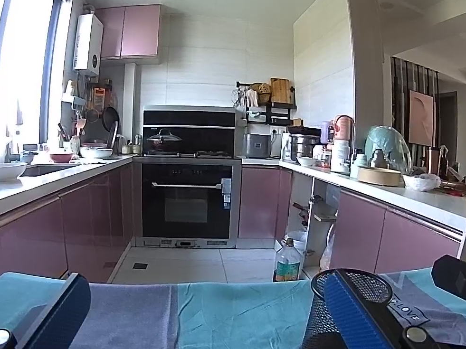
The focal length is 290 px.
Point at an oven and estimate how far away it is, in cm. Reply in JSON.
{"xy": [186, 205], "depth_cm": 244.7}
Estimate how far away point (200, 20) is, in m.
2.659
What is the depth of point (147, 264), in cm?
216.0
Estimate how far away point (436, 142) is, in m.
3.005
